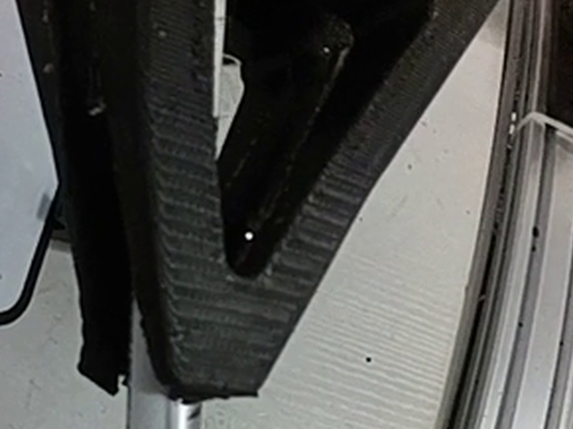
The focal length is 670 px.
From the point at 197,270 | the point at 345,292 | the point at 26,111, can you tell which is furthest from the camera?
the point at 345,292

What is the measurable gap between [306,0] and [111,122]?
4.4 cm

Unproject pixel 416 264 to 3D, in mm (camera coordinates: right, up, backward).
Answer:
(72, -27, -365)

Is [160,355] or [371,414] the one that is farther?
[371,414]

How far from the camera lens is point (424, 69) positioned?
94mm

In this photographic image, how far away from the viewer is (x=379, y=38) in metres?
0.096

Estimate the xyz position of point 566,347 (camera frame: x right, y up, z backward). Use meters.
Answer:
(0.160, -0.070, -0.353)

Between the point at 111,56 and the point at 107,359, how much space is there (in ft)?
0.135

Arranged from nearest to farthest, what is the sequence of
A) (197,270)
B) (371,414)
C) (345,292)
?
1. (197,270)
2. (371,414)
3. (345,292)

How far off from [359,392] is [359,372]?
10 millimetres

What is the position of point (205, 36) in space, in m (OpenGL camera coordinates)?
(-0.009, 0.020, -0.075)

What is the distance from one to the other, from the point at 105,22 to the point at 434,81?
0.155 feet

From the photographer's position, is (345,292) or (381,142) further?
(345,292)

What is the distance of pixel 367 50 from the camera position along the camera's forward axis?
0.096m

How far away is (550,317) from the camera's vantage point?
0.358 m

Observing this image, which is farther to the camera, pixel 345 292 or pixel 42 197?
pixel 345 292

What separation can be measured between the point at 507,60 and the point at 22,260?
1.173 ft

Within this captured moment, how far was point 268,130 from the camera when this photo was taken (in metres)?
0.099

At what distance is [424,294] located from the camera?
358 mm

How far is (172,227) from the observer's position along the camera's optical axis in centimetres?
7.6

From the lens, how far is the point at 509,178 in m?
0.405

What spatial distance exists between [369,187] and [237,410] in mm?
234

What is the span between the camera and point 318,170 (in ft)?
0.292
